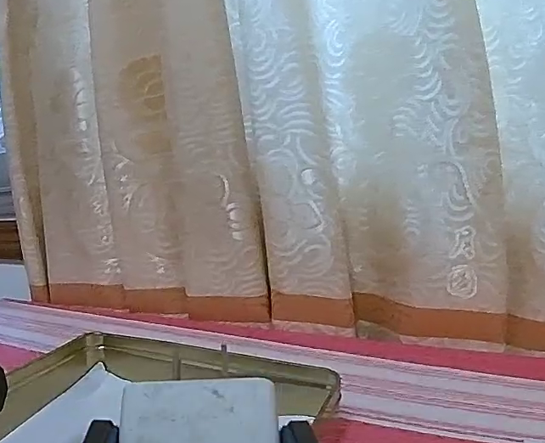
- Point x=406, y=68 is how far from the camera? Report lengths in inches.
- 18.0 inches
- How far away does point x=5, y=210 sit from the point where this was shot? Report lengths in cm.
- 77.6 centimetres
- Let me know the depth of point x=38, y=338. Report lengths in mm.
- 510 millimetres
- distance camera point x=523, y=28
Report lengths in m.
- 0.420 metres
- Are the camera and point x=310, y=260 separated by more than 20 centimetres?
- yep
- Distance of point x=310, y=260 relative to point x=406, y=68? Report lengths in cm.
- 20.9 centimetres
